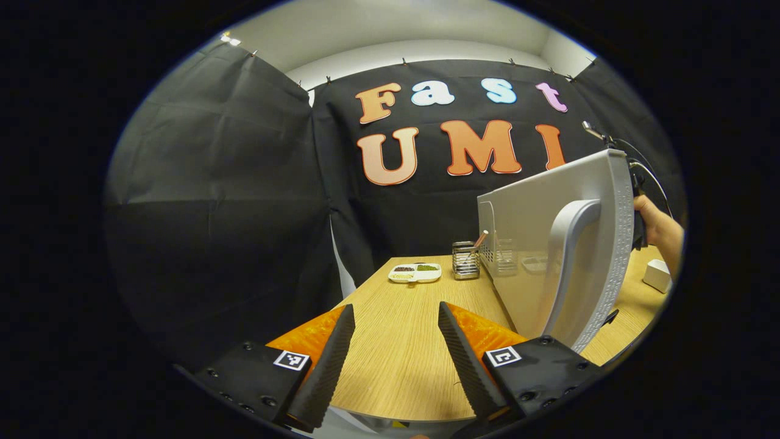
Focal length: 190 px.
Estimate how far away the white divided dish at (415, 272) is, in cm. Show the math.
Physical span ≈ 18.0 cm
Edges: (388, 273), (441, 272)
Span in pixels = √((441 − 388)² + (273 − 272)²) = 53 px
Depth = focal length × physical span / span in pixels = 190 × 18.0 / 53 = 64.5 cm
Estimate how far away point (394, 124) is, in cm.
95.7
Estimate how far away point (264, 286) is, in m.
0.617
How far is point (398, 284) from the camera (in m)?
0.564
